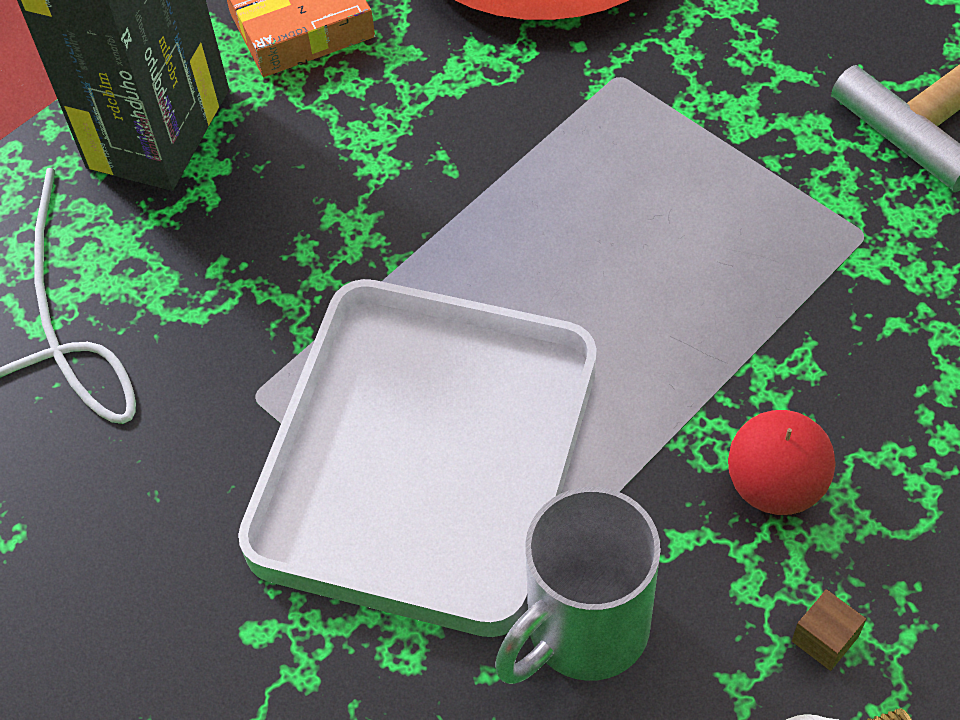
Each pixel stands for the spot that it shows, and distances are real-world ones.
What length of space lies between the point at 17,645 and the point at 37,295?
24.3 centimetres

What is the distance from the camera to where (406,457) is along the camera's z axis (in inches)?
37.23

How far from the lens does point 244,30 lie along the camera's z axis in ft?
3.656

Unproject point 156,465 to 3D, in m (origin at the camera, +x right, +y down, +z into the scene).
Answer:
(-0.199, 0.065, 0.955)

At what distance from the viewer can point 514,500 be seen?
3.042ft

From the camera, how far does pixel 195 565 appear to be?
3.013 feet

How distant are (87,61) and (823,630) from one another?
56.1cm

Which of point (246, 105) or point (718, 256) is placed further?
point (246, 105)

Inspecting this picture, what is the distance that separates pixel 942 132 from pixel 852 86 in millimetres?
69

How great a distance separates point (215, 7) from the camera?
1.158 m

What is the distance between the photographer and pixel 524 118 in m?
1.089

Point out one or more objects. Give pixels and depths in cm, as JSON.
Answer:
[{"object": "cube", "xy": [828, 629], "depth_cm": 85.2}, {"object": "mug", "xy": [587, 568], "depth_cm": 90.2}]

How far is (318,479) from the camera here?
94.0 centimetres

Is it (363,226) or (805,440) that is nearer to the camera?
(805,440)

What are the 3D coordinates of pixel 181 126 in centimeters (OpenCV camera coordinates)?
(-20.2, -15.8, 105.3)

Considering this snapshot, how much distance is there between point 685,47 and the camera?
111.7 centimetres

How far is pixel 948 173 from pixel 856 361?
0.152 meters

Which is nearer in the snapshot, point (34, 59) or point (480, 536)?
point (480, 536)
